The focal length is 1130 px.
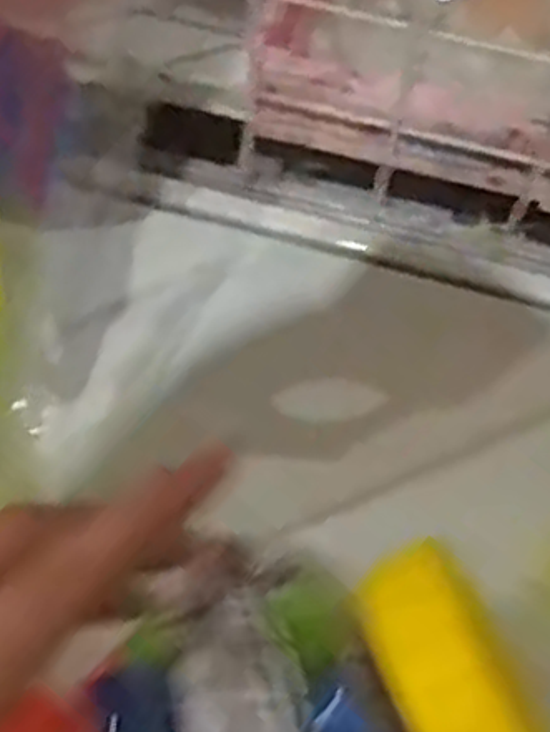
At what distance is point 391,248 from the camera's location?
1.607 feet

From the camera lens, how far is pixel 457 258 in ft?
1.612

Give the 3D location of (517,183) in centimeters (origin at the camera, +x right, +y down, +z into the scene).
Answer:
(10.6, -8.0, 48.8)

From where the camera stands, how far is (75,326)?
451 mm

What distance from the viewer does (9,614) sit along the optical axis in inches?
7.94

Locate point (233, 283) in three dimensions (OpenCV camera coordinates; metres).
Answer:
(-0.017, -0.035, 0.471)

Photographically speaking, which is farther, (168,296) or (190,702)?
(168,296)

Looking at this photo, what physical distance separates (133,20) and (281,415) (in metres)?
0.204

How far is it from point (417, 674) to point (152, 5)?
387 mm

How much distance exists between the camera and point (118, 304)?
45.9 centimetres

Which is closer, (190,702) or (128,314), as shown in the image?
(190,702)

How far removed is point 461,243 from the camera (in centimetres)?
50.9

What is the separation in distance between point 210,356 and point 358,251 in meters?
0.079

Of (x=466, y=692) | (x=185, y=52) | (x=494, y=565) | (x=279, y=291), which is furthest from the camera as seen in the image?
(x=185, y=52)

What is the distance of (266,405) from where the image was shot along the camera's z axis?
0.451 m

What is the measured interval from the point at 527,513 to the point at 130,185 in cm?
22.4

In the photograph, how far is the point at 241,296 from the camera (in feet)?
1.535

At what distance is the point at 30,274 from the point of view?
0.443 m

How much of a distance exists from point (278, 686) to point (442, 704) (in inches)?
1.19

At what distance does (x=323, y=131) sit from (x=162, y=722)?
0.325m

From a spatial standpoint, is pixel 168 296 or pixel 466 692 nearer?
pixel 466 692

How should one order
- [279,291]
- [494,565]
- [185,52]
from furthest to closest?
[185,52]
[279,291]
[494,565]

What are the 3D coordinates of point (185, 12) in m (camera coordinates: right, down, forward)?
(-0.042, -0.167, 0.525)
